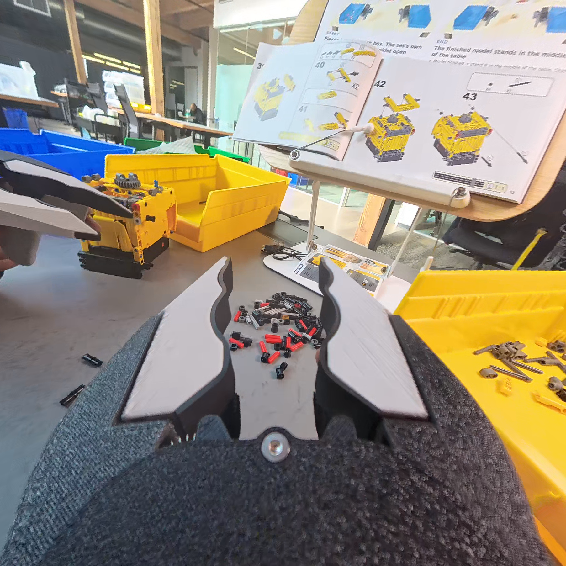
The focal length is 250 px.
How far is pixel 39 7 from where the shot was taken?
487.7cm

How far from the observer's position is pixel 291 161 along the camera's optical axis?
327 mm

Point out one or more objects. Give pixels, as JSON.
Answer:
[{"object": "yellow model", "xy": [130, 224]}]

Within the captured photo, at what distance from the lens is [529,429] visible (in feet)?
0.72

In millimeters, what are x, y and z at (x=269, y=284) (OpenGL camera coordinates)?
(-20, -2, -360)

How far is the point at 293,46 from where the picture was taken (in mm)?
333

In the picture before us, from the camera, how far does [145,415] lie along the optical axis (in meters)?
0.06

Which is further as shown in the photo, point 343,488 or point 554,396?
point 554,396

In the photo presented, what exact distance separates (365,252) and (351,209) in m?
3.84

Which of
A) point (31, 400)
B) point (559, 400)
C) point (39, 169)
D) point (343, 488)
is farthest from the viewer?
point (559, 400)

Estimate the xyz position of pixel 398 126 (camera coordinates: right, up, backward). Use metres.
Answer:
(0.132, 0.179, -0.293)

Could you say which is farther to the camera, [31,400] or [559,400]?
[559,400]

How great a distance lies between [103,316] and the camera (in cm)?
25.2

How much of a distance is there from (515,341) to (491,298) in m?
0.11

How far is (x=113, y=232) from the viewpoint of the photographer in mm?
292

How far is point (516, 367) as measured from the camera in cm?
28.5

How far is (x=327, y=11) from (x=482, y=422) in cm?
46.4

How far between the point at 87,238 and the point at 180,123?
3515mm
